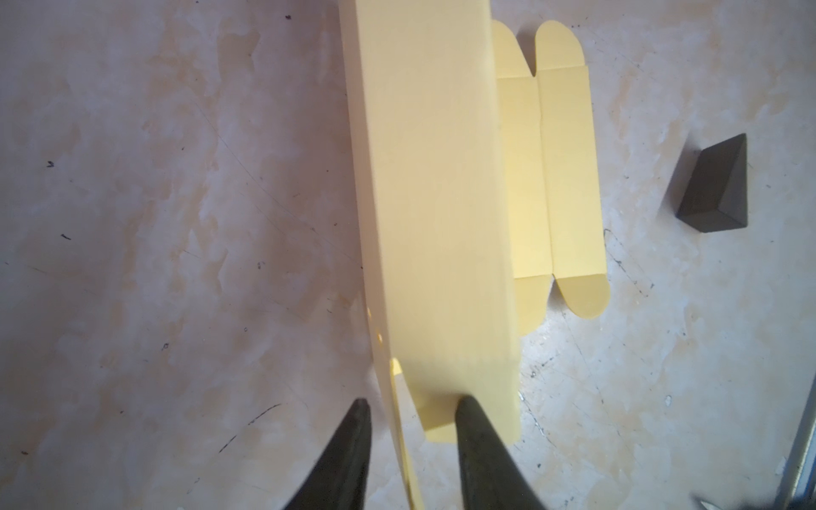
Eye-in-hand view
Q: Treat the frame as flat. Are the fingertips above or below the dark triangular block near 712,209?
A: below
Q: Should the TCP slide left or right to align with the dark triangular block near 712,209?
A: right
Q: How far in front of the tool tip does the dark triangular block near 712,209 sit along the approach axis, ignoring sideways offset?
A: roughly 13.2 cm
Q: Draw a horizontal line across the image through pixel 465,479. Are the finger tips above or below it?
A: above
